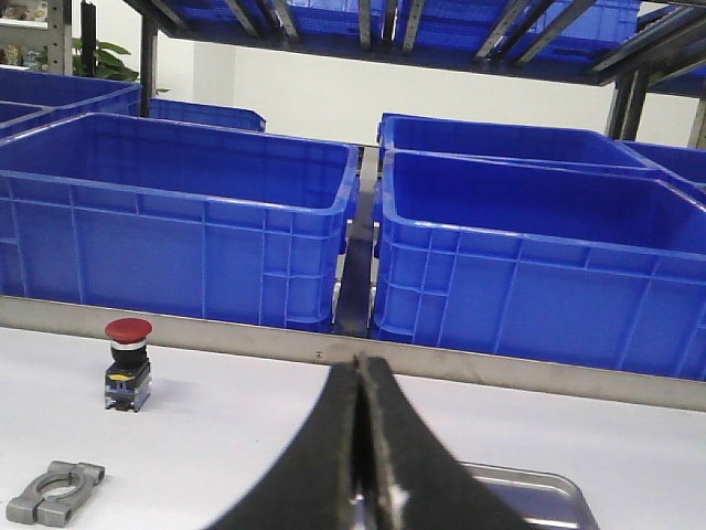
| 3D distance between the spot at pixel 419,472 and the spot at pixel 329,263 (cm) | 52.1 |
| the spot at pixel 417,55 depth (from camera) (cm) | 230.2 |
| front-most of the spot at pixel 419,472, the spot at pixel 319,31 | spot at pixel 419,472 |
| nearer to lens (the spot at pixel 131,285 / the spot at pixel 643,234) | spot at pixel 131,285 |
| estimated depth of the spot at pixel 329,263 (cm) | 59.3 |
